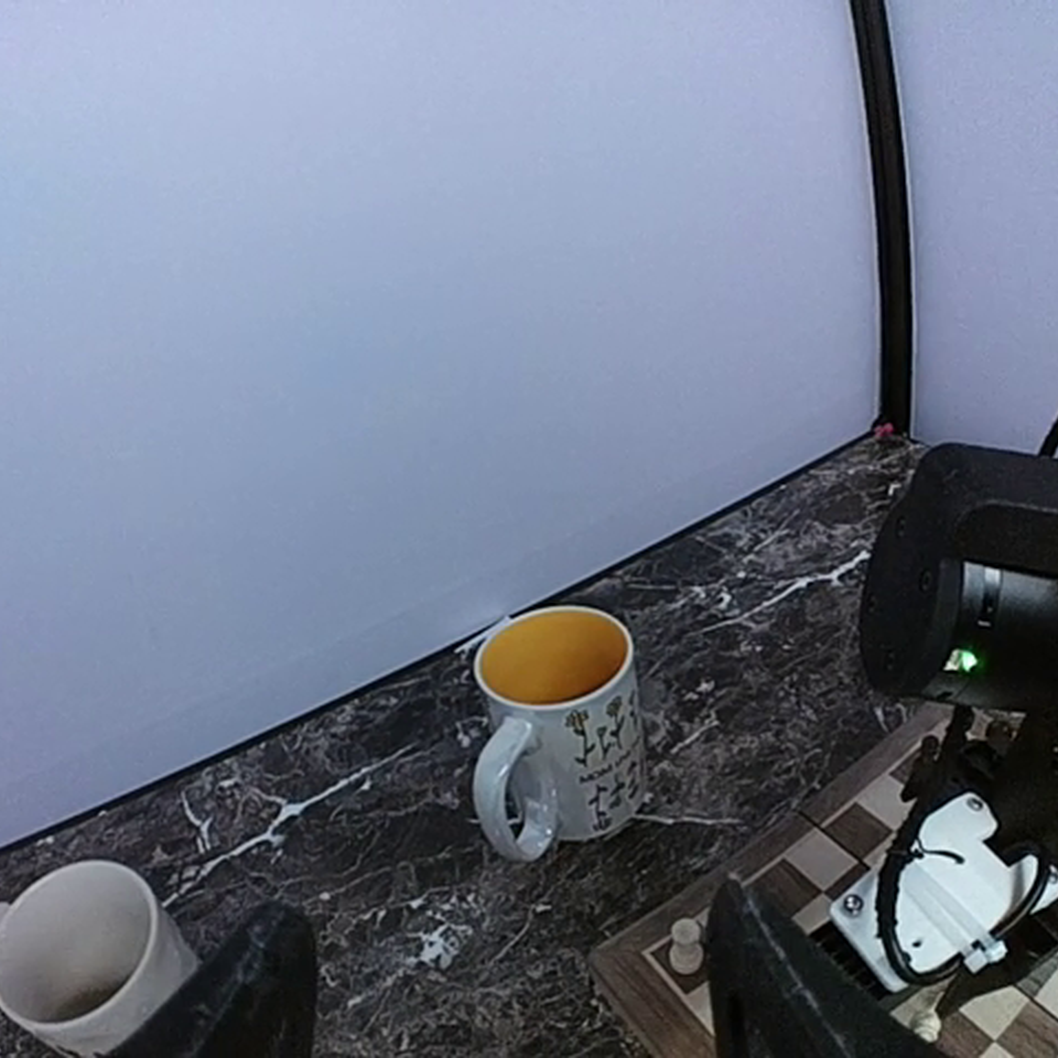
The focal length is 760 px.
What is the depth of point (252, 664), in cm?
57.2
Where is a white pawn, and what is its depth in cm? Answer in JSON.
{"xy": [693, 948], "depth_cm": 8.1}
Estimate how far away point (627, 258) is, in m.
0.611
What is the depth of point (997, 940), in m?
0.167
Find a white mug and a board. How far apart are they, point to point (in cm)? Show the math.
White mug: at (554, 673), depth: about 44.5 cm
Board: at (1026, 1023), depth: about 23.2 cm
Gap across the image: about 24.7 cm
Depth gap = 44.5 - 23.2 = 21.3 cm
Distance = sqrt(gap across the image^2 + depth gap^2) = sqrt(24.7^2 + 21.3^2) = 32.6 cm
